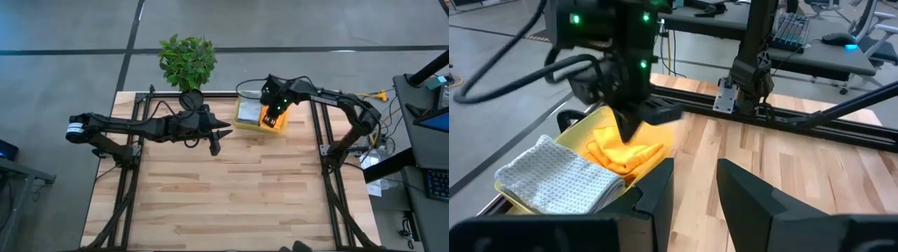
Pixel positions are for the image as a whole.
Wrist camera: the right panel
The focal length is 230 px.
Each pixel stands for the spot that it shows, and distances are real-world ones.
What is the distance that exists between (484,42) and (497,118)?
1834 millimetres

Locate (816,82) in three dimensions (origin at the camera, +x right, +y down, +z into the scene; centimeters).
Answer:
(156.7, -51.4, 249.4)

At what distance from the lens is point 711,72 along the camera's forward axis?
100.64 inches

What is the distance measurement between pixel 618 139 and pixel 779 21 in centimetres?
93.9

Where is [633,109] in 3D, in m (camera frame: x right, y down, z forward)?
(-0.055, -0.025, 0.300)

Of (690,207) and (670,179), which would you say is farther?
(690,207)

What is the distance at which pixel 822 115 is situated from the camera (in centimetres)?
52.4

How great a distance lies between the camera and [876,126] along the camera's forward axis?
551mm

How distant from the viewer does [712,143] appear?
515 millimetres

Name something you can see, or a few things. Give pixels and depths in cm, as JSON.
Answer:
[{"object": "orange towel", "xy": [621, 151], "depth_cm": 42.3}, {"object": "light grey towel", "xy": [558, 178], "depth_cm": 36.7}]

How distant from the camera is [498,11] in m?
3.88

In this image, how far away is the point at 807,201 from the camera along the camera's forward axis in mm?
405

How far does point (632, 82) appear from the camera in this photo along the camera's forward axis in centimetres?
29.5

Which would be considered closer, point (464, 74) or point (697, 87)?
point (697, 87)

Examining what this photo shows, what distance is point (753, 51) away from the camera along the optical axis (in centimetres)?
46.4

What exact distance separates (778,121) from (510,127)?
197.6 cm

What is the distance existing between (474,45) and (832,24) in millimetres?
3748

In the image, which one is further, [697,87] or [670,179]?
[697,87]
